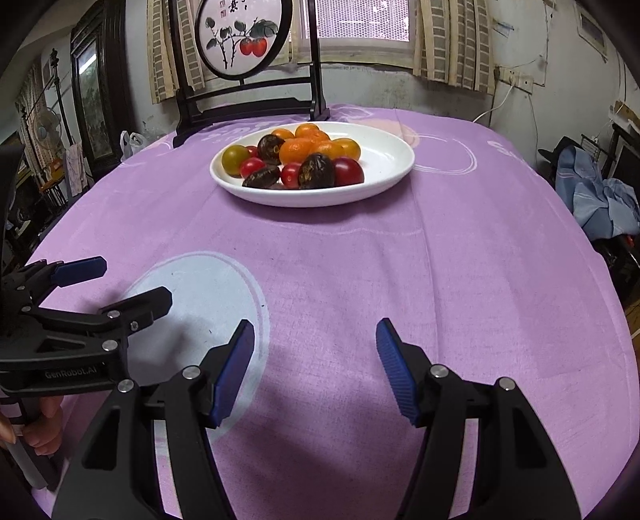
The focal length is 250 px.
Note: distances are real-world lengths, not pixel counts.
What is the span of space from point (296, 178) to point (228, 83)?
45.19 inches

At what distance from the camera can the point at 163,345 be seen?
145mm

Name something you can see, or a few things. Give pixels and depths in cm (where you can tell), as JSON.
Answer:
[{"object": "round painted panel", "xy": [244, 33]}, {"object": "green-yellow tomato", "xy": [235, 159], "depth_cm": 27.1}, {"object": "white oval plate", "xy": [392, 160], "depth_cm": 29.1}, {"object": "purple tablecloth", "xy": [480, 260], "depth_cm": 17.7}]

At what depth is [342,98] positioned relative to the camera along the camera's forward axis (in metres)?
0.925

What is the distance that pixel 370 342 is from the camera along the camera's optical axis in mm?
142

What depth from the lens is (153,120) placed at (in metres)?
1.129

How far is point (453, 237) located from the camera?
19.9cm

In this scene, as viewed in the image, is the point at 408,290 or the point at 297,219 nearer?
the point at 408,290

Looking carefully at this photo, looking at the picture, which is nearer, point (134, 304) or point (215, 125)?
point (134, 304)

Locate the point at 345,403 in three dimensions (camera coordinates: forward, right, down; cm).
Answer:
(11.7, 1.5, 7.6)

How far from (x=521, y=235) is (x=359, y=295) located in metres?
0.196

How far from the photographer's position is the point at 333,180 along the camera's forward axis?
212 millimetres

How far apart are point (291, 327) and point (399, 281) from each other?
83mm

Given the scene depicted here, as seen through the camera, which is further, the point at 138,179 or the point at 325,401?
the point at 138,179

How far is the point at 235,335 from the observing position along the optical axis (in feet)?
0.329

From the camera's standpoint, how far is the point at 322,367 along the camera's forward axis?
0.439 ft

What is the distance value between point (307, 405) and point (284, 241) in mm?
136

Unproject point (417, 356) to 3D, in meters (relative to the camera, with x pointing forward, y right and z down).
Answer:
(0.085, 0.039, 0.037)
